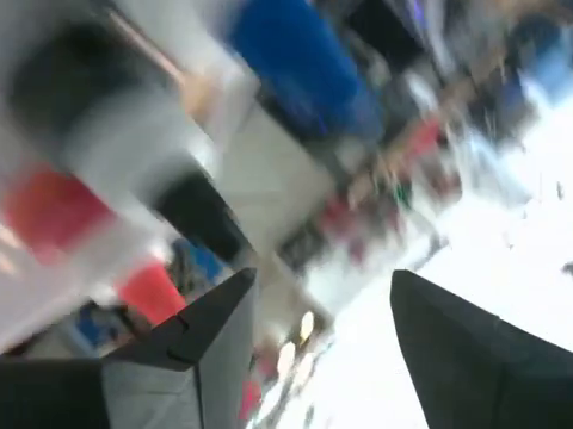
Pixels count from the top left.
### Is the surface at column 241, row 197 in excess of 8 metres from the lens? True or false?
False

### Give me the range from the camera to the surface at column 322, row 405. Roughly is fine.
3.7 metres

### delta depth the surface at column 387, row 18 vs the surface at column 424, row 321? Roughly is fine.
1.9 metres

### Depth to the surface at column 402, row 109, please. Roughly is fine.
2.6 metres

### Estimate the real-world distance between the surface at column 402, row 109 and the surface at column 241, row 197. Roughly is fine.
1.8 metres

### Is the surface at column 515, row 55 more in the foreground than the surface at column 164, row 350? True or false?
False

